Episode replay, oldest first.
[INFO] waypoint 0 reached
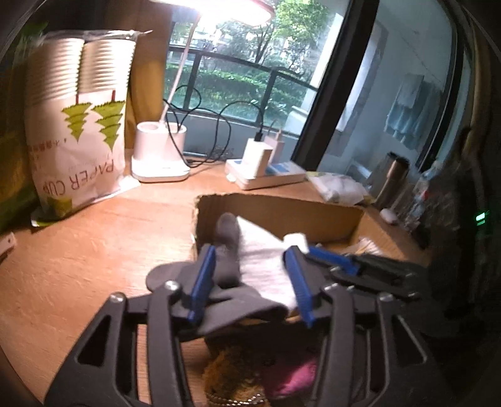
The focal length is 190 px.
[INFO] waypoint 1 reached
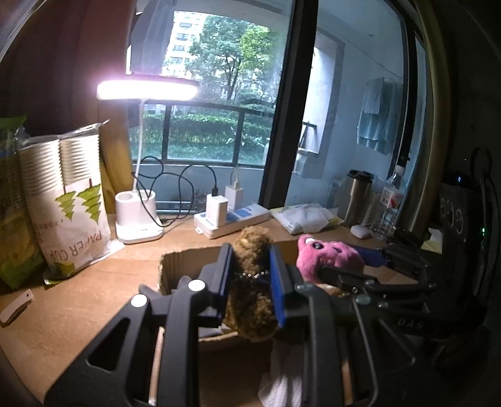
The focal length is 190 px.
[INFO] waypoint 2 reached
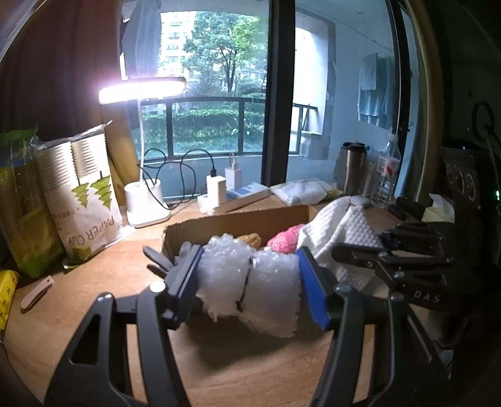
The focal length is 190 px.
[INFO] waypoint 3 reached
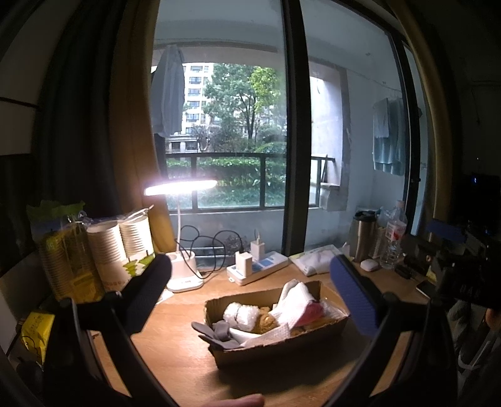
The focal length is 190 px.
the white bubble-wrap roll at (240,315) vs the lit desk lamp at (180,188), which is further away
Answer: The lit desk lamp
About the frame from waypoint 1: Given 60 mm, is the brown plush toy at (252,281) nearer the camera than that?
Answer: No
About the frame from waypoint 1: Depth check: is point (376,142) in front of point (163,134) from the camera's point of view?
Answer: No
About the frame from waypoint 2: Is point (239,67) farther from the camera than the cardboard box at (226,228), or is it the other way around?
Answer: Point (239,67)
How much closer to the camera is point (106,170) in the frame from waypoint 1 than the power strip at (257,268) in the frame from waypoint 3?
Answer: 192 mm
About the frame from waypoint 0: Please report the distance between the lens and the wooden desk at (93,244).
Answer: 155 mm
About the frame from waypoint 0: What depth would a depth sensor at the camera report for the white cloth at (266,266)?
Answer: 154 mm
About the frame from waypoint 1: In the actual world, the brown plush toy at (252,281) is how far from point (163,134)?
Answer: 526 mm
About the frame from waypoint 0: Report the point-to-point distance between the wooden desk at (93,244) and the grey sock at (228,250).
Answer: 153 mm
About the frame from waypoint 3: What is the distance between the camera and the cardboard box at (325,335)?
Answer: 268 mm
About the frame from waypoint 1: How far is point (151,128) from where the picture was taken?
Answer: 474 mm
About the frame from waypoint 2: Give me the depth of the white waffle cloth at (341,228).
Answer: 155 mm
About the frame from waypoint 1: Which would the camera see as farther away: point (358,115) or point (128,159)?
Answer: Point (358,115)
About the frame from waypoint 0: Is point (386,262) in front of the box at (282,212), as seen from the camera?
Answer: Yes
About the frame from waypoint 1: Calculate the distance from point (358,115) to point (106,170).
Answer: 2218 mm
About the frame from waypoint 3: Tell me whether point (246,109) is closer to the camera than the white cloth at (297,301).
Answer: No
